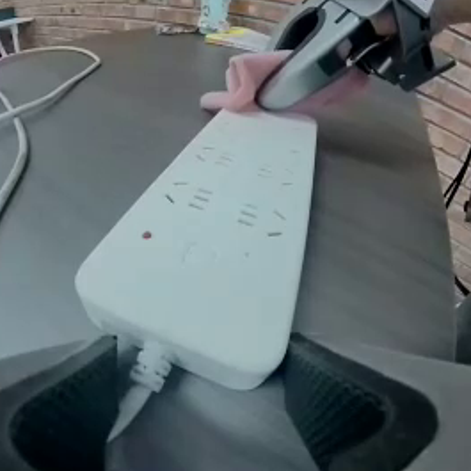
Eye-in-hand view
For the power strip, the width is 0.08 m.
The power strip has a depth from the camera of 0.12 m.
